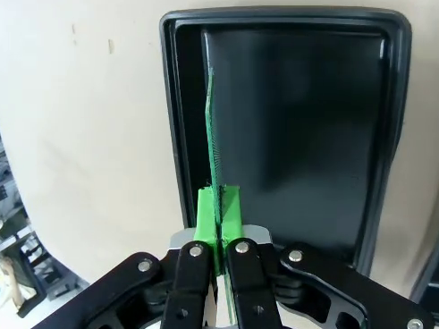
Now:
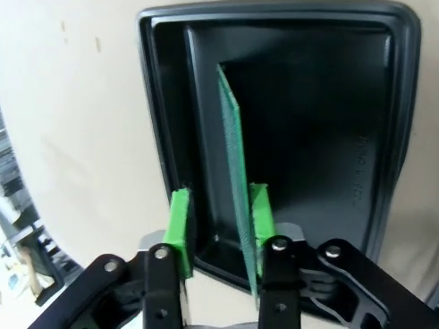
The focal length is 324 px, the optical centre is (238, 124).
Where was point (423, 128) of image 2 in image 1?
[411, 118]
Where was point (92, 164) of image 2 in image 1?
[94, 163]
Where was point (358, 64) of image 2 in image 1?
[357, 64]
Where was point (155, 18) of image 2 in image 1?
[178, 20]
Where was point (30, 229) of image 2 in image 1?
[13, 239]
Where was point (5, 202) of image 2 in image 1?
out of view
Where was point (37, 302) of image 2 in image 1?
[18, 313]
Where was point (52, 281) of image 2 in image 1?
[34, 292]
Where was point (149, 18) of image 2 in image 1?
[173, 20]
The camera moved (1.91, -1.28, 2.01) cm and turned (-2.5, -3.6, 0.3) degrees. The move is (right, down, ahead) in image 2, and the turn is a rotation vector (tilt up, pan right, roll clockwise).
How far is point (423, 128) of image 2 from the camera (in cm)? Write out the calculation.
Match in image 1: (411, 118)
Lens distortion: too large to triangulate
Estimated depth ≈ 13.7 cm
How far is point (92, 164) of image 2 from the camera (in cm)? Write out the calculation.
Match in image 1: (94, 163)
Lens distortion: too large to triangulate
Estimated depth ≈ 31.8 cm
